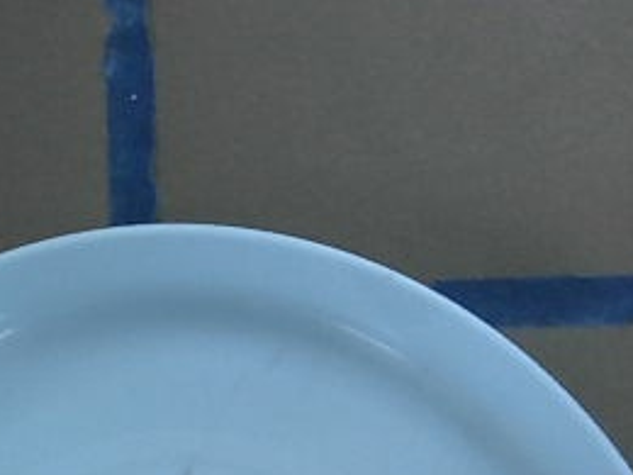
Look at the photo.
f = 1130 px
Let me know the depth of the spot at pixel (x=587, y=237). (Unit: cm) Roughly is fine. 23 cm.
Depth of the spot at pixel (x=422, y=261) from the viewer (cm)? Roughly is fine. 22 cm.
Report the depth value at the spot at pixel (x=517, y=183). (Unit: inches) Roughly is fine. 9 in.
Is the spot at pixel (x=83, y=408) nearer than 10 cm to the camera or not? No.
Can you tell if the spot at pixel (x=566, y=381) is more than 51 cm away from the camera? No.
